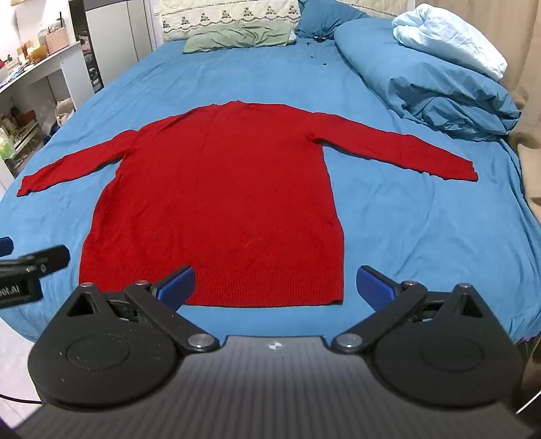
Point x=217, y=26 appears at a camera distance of 125 cm.
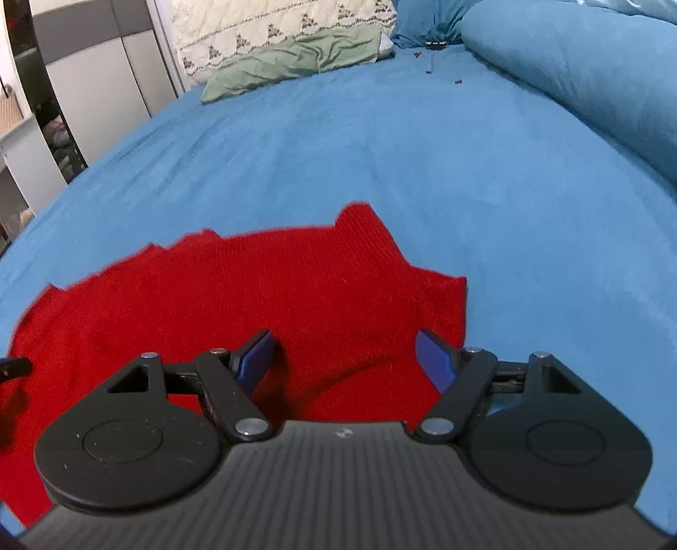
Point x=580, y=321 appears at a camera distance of 13 cm.
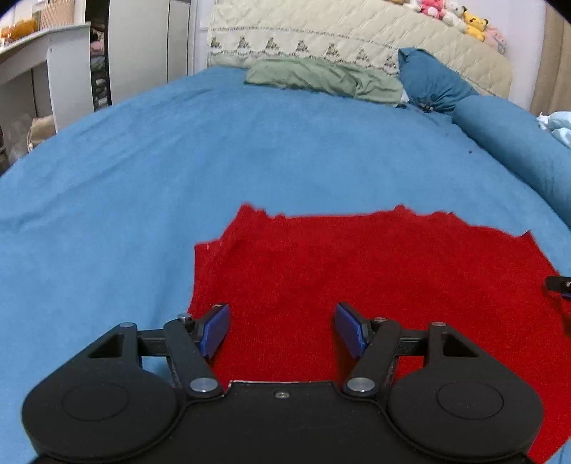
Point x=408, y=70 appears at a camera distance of 95 cm.
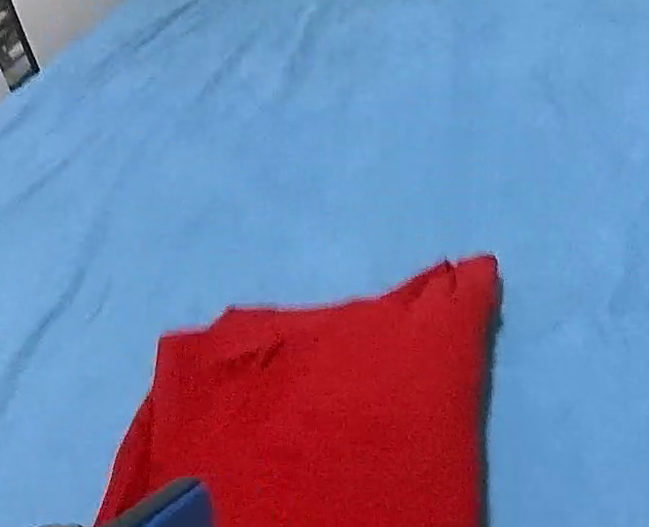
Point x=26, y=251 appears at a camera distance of 73 cm.
